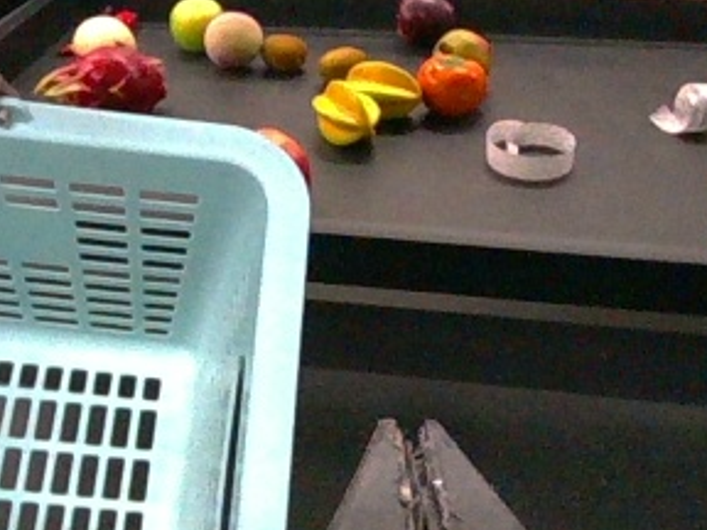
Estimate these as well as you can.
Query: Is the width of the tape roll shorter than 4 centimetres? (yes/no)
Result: no
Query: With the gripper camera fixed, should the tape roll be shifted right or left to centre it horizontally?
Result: left
